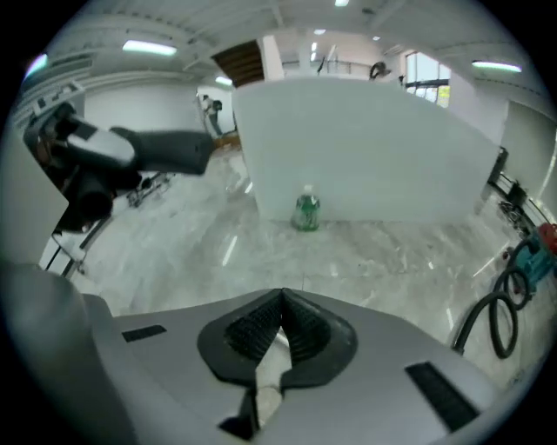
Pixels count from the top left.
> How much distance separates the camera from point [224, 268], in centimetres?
51 cm
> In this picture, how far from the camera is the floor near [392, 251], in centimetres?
47 cm
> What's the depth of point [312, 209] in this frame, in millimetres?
517 mm
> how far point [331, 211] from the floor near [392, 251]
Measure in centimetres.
33 cm
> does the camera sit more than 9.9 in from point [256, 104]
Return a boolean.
true
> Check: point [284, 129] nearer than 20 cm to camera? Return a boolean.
false
